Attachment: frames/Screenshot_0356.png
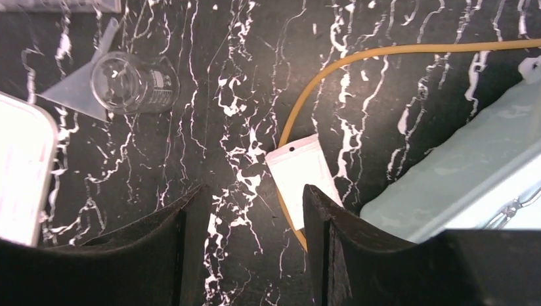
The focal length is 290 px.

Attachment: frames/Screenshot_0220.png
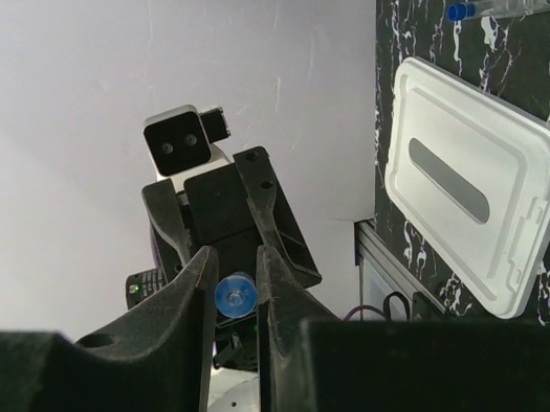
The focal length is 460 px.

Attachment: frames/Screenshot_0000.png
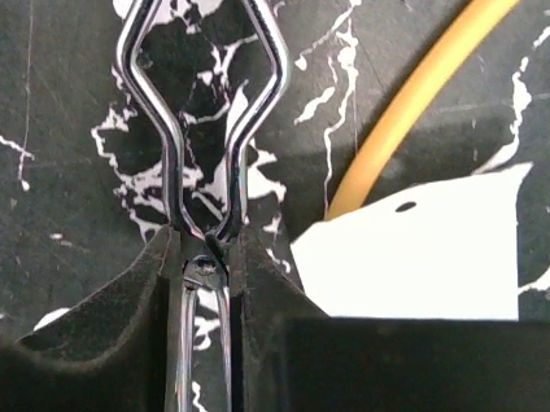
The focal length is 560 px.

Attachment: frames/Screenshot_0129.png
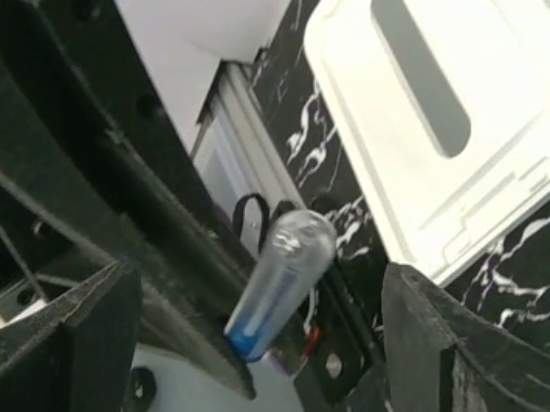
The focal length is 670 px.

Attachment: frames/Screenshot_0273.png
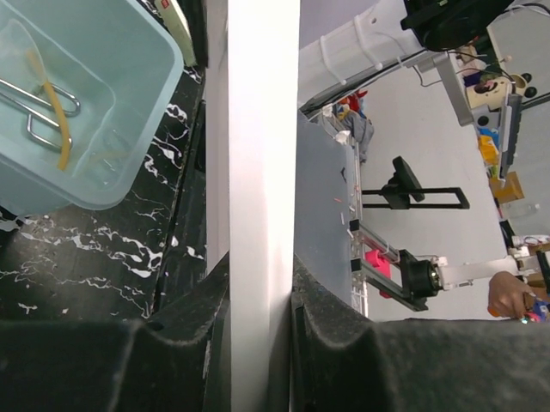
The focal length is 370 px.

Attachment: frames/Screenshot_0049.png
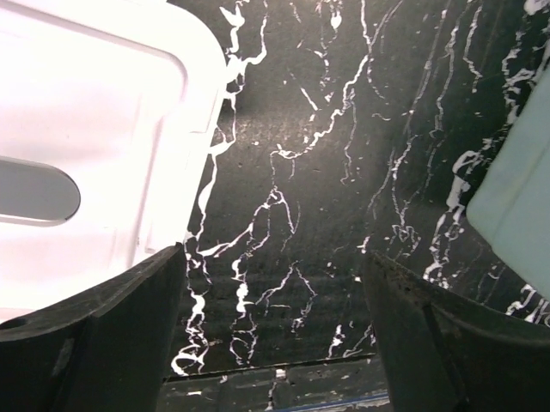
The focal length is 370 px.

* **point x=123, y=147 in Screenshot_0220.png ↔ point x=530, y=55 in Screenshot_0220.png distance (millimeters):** 566
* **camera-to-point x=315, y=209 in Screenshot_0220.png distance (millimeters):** 841
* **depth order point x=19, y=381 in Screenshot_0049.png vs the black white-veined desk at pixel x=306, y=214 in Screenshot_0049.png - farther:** black white-veined desk at pixel x=306, y=214 in Screenshot_0049.png
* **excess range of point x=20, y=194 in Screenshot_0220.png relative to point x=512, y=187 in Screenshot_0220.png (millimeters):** 283
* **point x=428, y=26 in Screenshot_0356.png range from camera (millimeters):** 279
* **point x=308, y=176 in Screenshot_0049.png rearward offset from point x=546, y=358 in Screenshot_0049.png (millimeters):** 201
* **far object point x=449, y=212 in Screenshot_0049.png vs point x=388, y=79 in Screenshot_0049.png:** point x=449, y=212 in Screenshot_0049.png
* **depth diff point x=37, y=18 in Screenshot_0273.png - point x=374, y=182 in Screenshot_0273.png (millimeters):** -2334
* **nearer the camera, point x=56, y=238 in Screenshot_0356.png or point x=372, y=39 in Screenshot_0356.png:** point x=372, y=39 in Screenshot_0356.png
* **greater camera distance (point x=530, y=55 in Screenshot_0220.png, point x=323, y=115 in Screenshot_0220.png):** point x=323, y=115 in Screenshot_0220.png
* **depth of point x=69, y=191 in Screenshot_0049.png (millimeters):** 199
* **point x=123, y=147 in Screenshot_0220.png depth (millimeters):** 718
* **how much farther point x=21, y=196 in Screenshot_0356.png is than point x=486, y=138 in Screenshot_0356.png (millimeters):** 99
